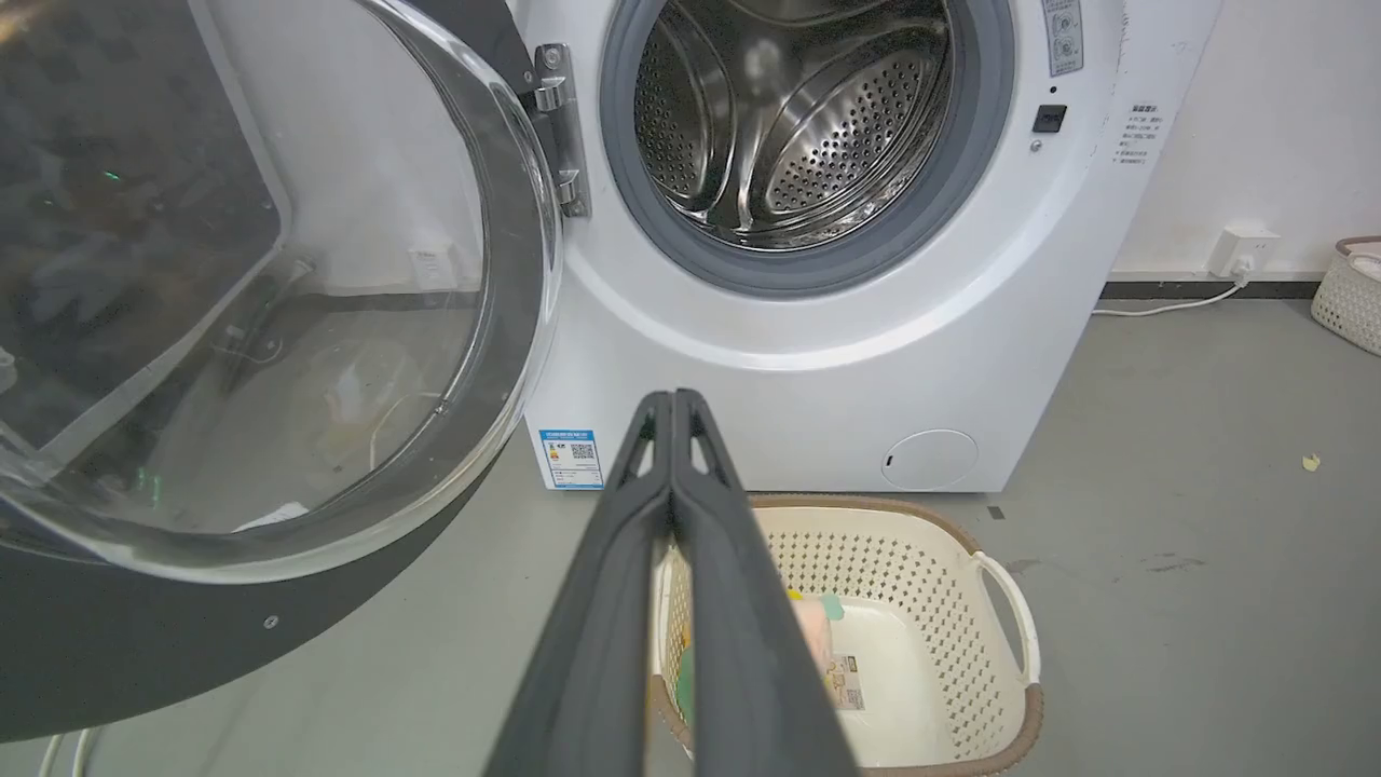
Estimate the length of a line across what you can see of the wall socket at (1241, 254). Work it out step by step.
Real size ≈ 10.1 cm
Endpoints: (1230, 277), (1255, 227)
Apparent size = √((1255 − 1230)² + (277 − 227)²) = 56 px
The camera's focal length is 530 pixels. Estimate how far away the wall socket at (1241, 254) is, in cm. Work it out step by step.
Distance from the camera = focal length × real size ÷ apparent size = 530 × 10.1 ÷ 56 = 95.6 cm
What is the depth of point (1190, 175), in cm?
92.0
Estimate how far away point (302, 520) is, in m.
0.255
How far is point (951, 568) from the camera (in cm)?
50.1
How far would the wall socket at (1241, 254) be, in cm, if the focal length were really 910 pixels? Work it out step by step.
Distance from the camera = focal length × real size ÷ apparent size = 910 × 10.1 ÷ 56 = 164.1 cm
